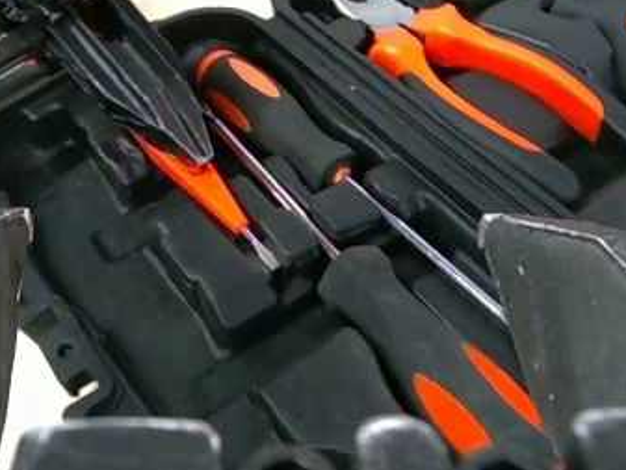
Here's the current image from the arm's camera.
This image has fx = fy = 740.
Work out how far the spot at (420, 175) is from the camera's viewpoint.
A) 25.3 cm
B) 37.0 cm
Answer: A)
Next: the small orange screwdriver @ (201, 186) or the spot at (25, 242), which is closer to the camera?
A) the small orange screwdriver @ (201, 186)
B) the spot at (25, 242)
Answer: B)
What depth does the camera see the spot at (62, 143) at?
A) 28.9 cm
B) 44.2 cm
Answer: A)
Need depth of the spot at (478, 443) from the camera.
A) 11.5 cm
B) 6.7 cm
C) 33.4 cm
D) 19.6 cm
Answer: D)
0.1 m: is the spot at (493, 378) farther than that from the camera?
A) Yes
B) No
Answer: A)
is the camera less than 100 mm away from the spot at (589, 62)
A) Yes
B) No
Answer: B)
